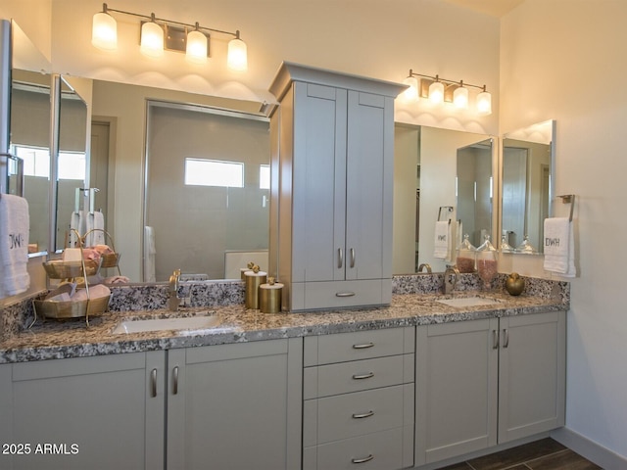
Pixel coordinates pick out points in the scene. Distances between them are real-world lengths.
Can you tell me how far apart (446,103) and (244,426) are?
2.49 meters

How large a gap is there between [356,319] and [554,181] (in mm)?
1692

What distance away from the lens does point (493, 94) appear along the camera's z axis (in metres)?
2.65

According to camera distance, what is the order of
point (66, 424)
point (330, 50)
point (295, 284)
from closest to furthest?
point (66, 424) → point (295, 284) → point (330, 50)

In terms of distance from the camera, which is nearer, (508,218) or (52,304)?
(52,304)

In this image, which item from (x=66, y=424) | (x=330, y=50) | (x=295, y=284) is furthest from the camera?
(x=330, y=50)

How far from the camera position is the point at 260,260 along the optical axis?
1.98m

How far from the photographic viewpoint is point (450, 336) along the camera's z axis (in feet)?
5.85

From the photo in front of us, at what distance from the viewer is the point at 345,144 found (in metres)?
1.80

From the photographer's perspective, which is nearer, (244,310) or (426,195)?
(244,310)

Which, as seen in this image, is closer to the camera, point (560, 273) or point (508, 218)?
point (560, 273)

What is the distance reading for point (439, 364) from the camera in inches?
69.3

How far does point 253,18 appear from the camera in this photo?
6.48 ft

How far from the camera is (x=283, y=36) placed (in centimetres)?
204

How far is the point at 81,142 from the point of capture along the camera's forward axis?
5.57ft

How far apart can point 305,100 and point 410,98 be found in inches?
40.7

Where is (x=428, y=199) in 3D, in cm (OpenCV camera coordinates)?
(84, -26, 242)

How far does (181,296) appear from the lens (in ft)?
5.93

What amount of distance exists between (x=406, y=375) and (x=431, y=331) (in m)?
0.26

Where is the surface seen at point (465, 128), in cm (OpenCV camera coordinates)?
(119, -83, 259)

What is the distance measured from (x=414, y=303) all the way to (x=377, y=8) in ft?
6.52

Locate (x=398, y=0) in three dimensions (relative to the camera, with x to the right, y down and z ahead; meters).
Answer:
(0.59, -1.64, 2.31)

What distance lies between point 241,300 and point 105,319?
0.66 meters
